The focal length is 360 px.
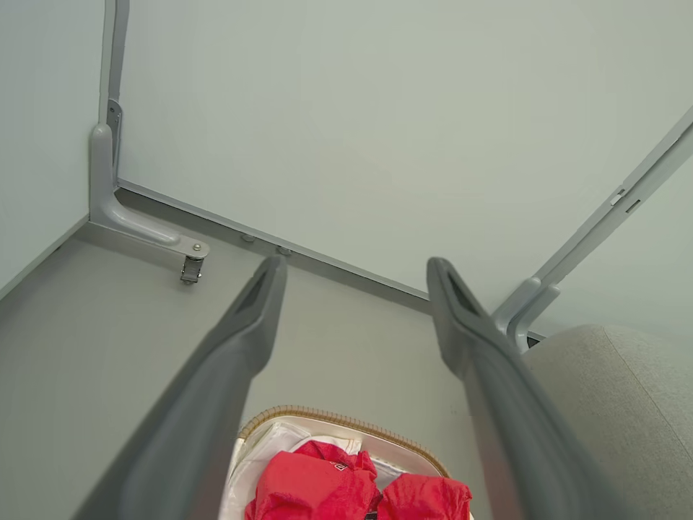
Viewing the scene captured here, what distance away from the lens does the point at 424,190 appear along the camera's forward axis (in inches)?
27.96

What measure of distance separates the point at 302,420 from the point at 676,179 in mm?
851

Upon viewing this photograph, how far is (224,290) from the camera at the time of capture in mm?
716

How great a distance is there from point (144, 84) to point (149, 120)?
0.064 m

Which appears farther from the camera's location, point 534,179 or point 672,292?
point 672,292

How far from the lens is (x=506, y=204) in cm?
72.8

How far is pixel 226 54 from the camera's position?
56.2 cm

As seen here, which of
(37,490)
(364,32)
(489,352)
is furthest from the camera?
(364,32)

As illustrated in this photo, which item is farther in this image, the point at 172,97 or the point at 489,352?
the point at 172,97

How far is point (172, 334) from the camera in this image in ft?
1.975

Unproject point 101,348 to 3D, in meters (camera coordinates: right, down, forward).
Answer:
(-0.377, 0.136, 0.536)

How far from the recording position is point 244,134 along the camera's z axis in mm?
642

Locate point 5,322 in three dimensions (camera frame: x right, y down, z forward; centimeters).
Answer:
(-50.3, 9.3, 49.9)

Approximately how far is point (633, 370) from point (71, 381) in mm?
811

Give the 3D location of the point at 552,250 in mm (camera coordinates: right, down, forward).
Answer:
(469, -21, 797)

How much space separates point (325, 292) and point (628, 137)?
26.94 inches

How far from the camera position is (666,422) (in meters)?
0.450

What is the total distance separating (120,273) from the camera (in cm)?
64.1

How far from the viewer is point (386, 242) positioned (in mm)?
785

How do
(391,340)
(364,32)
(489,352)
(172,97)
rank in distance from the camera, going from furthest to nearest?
1. (391,340)
2. (172,97)
3. (364,32)
4. (489,352)

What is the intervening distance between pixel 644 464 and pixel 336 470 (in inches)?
15.25

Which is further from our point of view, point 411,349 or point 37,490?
point 411,349

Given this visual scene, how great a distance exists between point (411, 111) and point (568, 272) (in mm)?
555
